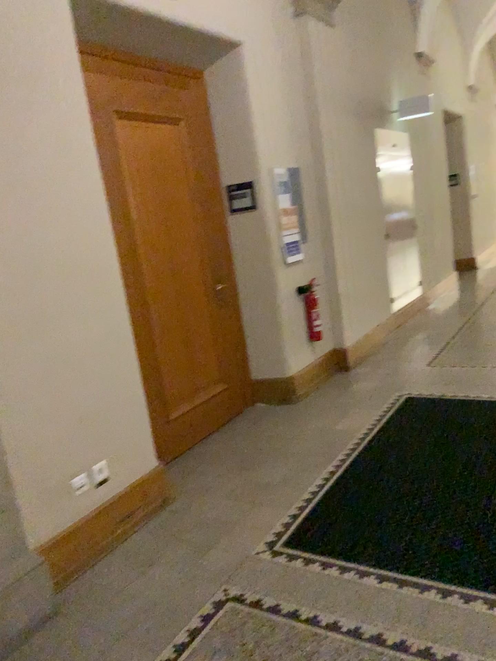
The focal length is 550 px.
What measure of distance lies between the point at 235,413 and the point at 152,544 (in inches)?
68.8

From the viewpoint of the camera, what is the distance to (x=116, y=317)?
111 inches

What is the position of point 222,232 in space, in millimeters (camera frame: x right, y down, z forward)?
(-189, -697, 4199)

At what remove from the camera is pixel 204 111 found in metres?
4.05

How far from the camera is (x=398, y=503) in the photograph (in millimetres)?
2652

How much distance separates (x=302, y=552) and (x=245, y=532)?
0.34 meters

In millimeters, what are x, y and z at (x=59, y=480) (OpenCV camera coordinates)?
(-848, 711, 2477)

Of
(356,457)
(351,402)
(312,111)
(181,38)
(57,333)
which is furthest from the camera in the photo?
(312,111)

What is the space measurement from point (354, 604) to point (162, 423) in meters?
1.82

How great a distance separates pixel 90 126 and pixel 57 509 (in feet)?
6.68

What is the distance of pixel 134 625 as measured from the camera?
82.5 inches

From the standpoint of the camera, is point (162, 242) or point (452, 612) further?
point (162, 242)

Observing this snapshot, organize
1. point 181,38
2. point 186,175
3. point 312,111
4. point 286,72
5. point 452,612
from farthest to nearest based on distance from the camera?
1. point 312,111
2. point 286,72
3. point 186,175
4. point 181,38
5. point 452,612

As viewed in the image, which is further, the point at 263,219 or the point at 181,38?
the point at 263,219

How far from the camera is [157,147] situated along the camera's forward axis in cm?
361

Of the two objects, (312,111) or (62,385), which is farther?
(312,111)

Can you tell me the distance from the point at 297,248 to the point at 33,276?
2.62 metres

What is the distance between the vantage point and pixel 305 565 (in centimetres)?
230

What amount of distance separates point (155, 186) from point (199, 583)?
2.40 m

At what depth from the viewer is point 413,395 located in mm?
4102

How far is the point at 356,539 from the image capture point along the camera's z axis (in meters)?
2.42

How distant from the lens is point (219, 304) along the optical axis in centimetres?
417

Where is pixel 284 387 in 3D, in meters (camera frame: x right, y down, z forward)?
(0.30, 0.51, 4.34)
